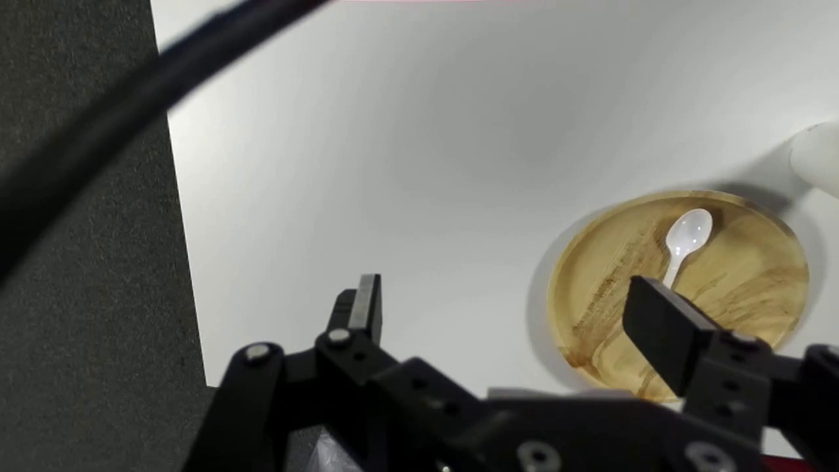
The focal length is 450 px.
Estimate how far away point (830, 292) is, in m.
0.47
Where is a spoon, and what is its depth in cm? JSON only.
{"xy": [689, 230], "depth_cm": 46.6}
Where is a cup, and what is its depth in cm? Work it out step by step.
Position in the image: (820, 158)
Edge pixels: (814, 125), (814, 187)
Span in pixels = 187 - 125 = 62 px
True span ≈ 5.8 cm
Depth = focal length * true span / span in pixels = 450 * 5.8 / 62 = 42.1 cm
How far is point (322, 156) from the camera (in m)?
0.49
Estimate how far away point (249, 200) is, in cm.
51.9
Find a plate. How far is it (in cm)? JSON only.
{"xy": [740, 282], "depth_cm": 48.1}
